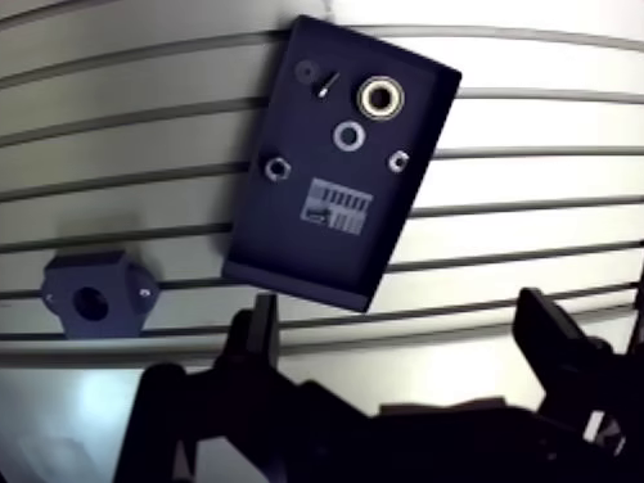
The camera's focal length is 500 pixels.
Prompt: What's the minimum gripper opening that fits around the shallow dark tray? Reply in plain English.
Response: Somewhere near 12.6cm.

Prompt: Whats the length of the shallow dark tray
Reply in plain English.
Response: close to 20.7cm

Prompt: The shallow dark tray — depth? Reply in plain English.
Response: Looks like 41.2cm.

